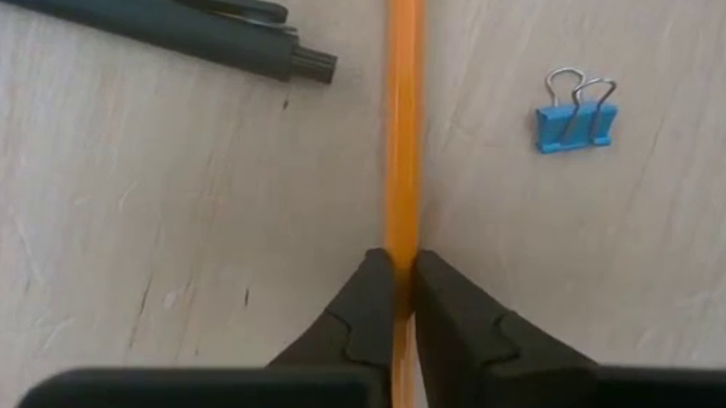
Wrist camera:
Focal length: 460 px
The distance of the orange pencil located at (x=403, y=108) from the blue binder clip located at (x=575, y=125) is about 0.032 m.
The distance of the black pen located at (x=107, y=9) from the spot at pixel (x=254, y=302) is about 0.060 m.
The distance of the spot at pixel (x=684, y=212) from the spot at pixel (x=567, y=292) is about 0.027 m.
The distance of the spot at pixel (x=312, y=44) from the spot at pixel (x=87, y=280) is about 0.064 m.
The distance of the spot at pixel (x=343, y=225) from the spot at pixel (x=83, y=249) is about 0.051 m.
